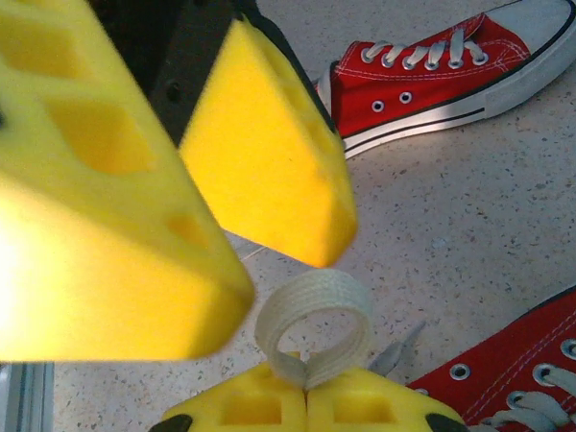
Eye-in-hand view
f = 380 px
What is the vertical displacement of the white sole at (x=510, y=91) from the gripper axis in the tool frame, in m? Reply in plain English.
The TCP, moving up or down in the tool frame to center on the white sole at (x=510, y=91), needs to go 0.048 m up.
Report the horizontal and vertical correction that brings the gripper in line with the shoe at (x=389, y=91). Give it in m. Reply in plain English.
In the wrist camera view, aligning the jaws with the shoe at (x=389, y=91) takes a move of 0.058 m to the right and 0.046 m up.
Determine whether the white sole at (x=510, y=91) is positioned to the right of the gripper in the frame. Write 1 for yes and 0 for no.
1
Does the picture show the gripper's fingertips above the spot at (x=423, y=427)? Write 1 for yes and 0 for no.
1.
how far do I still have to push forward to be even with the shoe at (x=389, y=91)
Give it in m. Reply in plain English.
To be level with the shoe at (x=389, y=91), the gripper must still advance 0.206 m.
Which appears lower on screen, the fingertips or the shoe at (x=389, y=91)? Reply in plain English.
The fingertips are lower in the 2D image.
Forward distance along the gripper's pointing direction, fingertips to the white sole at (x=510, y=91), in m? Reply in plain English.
Ignoring sideways offset, the white sole at (x=510, y=91) is ahead of the fingertips along the gripper's axis by 0.197 m.
